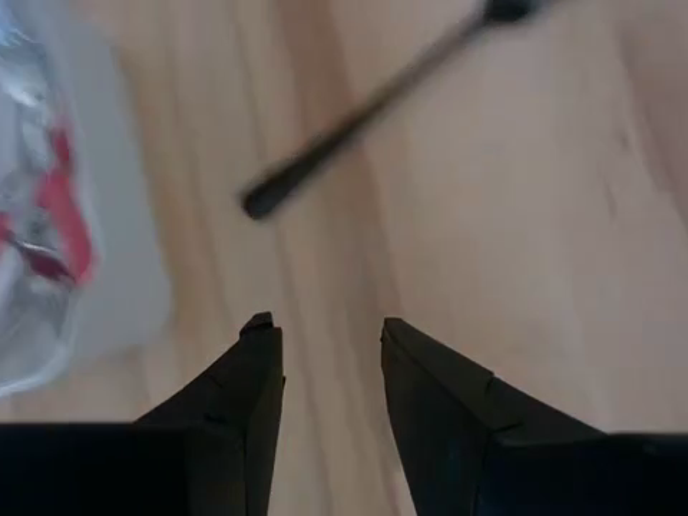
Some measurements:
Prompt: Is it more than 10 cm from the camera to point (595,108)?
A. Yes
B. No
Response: A

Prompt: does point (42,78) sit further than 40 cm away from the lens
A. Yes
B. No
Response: B

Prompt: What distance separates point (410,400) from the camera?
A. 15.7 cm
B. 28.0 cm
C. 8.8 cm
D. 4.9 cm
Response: C

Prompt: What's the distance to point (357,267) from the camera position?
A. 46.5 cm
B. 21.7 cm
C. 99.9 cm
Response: B

